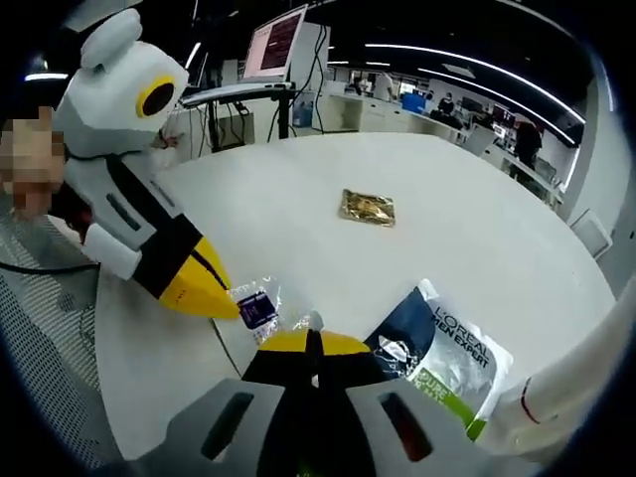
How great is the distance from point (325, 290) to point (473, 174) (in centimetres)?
55.2

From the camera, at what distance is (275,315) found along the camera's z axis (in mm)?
134

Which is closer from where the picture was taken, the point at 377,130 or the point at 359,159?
the point at 359,159

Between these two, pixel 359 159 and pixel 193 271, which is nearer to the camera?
pixel 193 271

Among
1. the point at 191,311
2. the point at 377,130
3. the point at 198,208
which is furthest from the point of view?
the point at 377,130

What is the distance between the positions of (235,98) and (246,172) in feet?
0.858

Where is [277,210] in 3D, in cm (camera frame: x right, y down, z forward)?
(-4.1, -3.2, 22.7)

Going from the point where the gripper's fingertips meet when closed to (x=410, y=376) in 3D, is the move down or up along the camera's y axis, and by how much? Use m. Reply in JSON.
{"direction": "down", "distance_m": 0.028}

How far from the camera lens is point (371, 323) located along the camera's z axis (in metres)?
0.133

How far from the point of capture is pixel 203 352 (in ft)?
0.347

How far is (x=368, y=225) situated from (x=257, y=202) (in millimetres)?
128

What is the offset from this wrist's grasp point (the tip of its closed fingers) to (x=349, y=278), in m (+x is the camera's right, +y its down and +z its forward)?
(0.015, -0.024, 0.034)

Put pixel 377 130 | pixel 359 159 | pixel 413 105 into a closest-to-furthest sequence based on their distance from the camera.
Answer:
pixel 359 159, pixel 413 105, pixel 377 130

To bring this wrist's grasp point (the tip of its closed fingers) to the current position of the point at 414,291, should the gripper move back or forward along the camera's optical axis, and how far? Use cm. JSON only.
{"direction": "forward", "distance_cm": 2.3}

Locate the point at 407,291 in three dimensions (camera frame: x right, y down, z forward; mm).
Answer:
(74, 42, 154)

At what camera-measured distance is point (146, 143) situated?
0.098 m

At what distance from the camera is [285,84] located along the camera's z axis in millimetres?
405

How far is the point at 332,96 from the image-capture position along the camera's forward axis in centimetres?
291.4

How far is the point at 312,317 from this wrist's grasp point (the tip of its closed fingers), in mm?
15

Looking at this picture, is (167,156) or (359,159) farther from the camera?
(167,156)

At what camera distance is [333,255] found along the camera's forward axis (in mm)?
180

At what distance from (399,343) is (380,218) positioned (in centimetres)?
14.5

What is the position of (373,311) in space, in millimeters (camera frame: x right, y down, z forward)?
(41, 52, 140)

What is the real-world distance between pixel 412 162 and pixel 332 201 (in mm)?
277

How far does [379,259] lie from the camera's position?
0.587 feet

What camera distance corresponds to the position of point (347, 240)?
7.69 inches

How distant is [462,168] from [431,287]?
49.0cm
